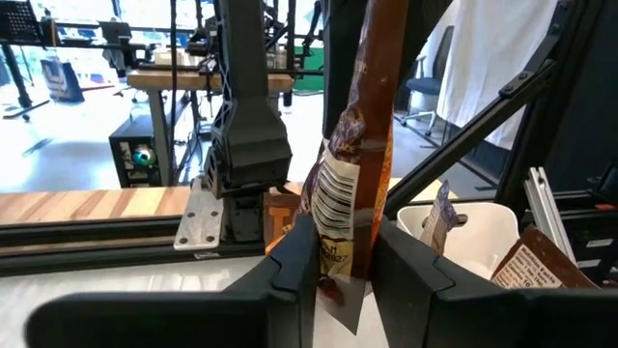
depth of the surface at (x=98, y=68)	312.4 cm.
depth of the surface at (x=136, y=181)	162.2 cm.
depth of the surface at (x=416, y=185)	37.4 cm.
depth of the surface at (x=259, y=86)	29.4 cm.
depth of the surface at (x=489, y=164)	231.9 cm.
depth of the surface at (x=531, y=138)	37.7 cm.
